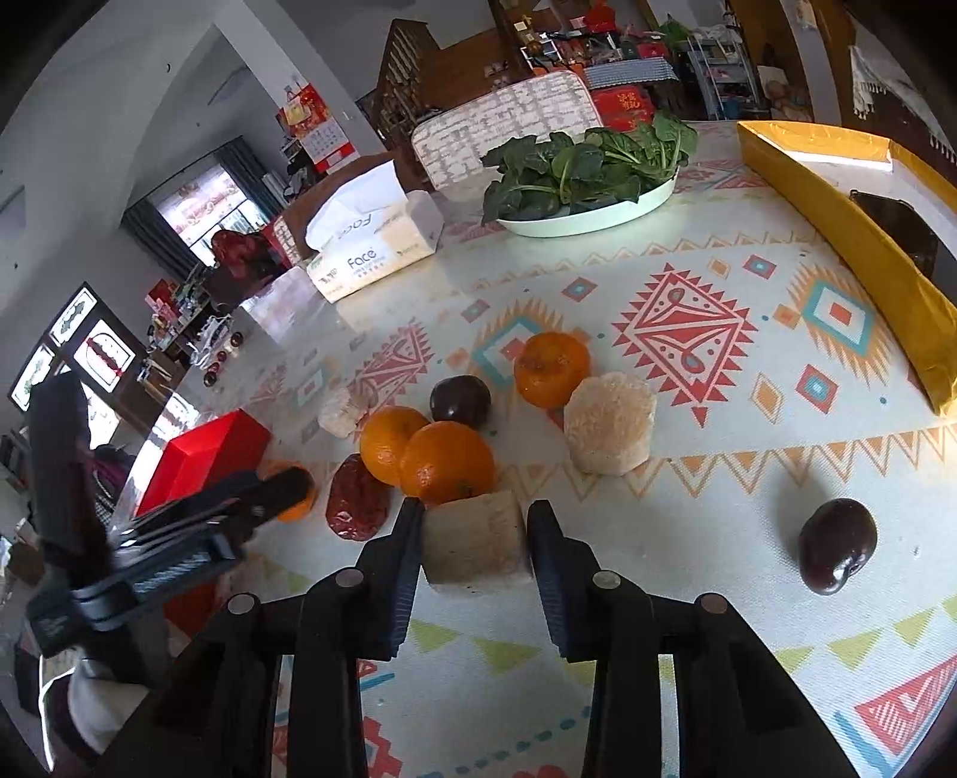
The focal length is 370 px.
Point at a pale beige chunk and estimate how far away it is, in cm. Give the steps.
Position in the image: (340, 414)
Endpoints: (329, 432), (353, 392)
Apparent size = √((353 - 329)² + (432 - 392)²) = 47 px
Actual size ≈ 2.8 cm
Distance = focal length · actual size / apparent size = 370 · 2.8 / 47 = 22.0 cm
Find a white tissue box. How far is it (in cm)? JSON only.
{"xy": [390, 239], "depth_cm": 31.6}
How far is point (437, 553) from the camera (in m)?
0.105
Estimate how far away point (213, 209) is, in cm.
425.7
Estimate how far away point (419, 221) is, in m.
0.317
